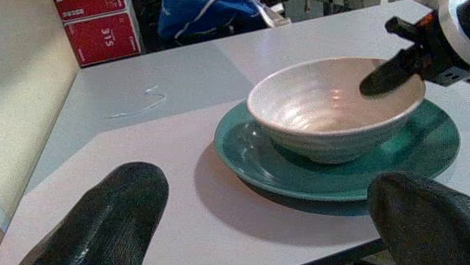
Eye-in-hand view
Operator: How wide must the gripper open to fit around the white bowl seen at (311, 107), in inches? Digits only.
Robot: 5.4
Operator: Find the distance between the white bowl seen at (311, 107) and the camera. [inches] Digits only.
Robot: 14.5
